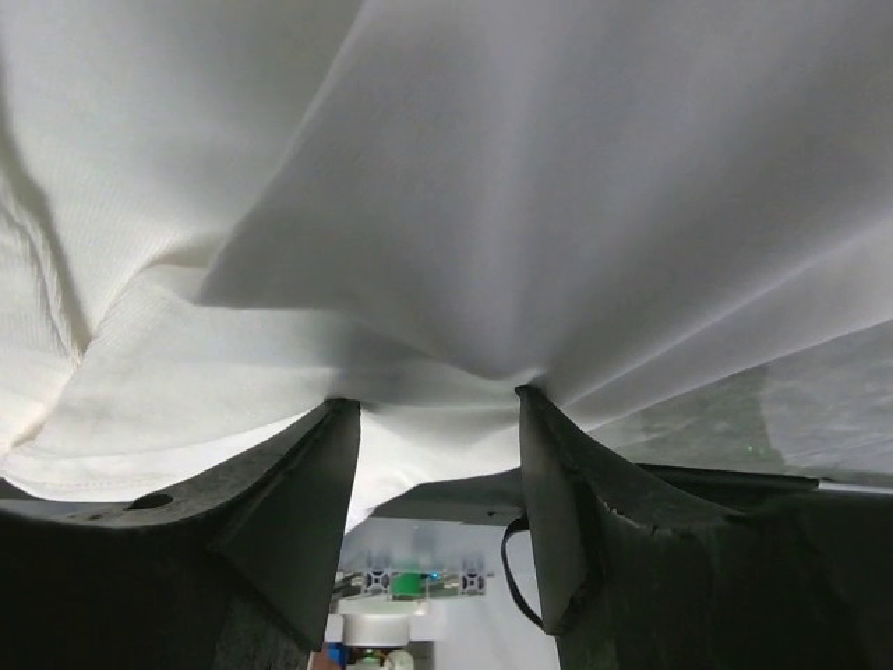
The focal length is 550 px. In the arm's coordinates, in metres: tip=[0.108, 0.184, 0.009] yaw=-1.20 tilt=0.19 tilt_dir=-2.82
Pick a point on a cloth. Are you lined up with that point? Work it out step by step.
Cloth: at (420, 208)
Going straight down, the gripper lands at: (438, 400)
Offset right in the image: about 0.000 m
Offset up in the image: about 0.074 m
Image right, in the arm's axes = (cos(yaw), sin(yaw)) = (cos(-1.20), sin(-1.20)) = (0.362, -0.932)
Image up, in the arm's axes = (-sin(yaw), cos(yaw)) = (0.932, 0.362)
Move = offset right * image right + offset up * image up = 0.000 * (0.362, -0.932) + 0.074 * (0.932, 0.362) = (0.069, 0.027) m
Goal = tip + move = (0.108, 0.184) + (0.069, 0.027) = (0.177, 0.211) m
Length of the move = sqrt(0.069^2 + 0.027^2) = 0.074 m
Lined up (within 0.02 m)? 0.074 >= 0.02, so no
